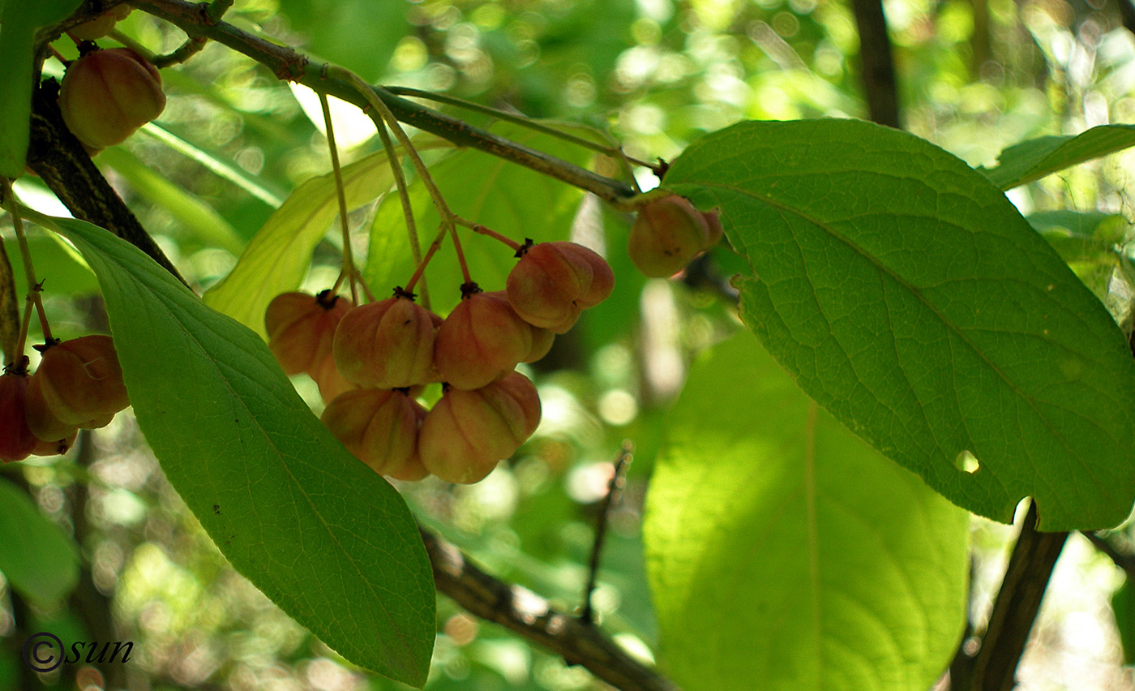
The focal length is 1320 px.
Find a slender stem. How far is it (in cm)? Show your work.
Position in the image: (518, 120)
Edge pixels: (383, 87), (661, 168)
Size in pixels = sqrt((661 - 383)^2 + (168 - 87)^2) = 290 px
True size ≈ 2.5 cm
Depth = focal length * true size / size in pixels = 1320 * 2.5 / 290 = 11.4 cm
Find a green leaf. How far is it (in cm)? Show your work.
Position in the image: (479, 204)
Edge pixels: (368, 279), (601, 139)
Size in pixels = sqrt((601 - 368)^2 + (279 - 139)^2) = 272 px
True size ≈ 3.0 cm
Depth = focal length * true size / size in pixels = 1320 * 3.0 / 272 = 14.6 cm
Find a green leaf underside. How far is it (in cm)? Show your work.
Position in the image: (295, 239)
Edge pixels: (223, 312), (434, 139)
Size in pixels = sqrt((434 - 223)^2 + (312 - 139)^2) = 273 px
True size ≈ 2.7 cm
Depth = focal length * true size / size in pixels = 1320 * 2.7 / 273 = 13.1 cm
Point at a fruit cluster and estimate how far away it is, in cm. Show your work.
Position in the image: (442, 353)
Edge pixels: (326, 397), (612, 289)
Size in pixels = sqrt((612 - 326)^2 + (397 - 289)^2) = 306 px
True size ≈ 2.6 cm
Depth = focal length * true size / size in pixels = 1320 * 2.6 / 306 = 11.2 cm
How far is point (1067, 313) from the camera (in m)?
0.10
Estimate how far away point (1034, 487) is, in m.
0.10
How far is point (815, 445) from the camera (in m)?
0.15
